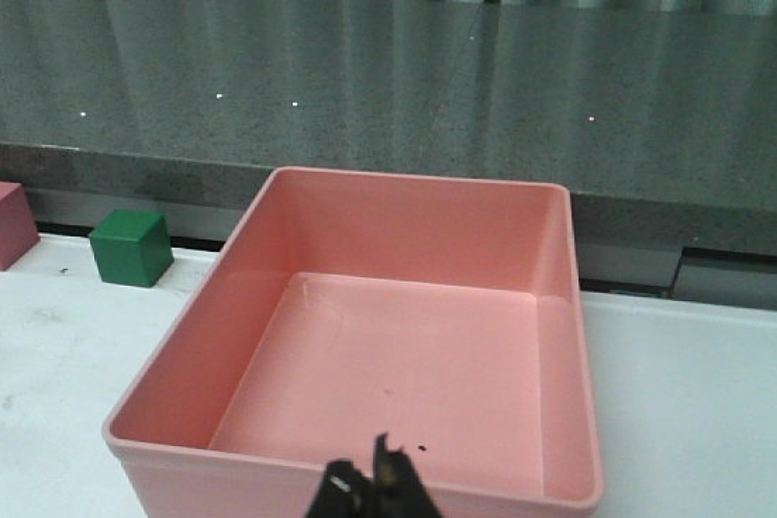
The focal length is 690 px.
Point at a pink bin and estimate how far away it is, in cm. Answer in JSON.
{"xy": [369, 303], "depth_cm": 58.6}
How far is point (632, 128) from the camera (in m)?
0.651
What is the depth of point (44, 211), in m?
0.689
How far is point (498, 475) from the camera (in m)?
0.440
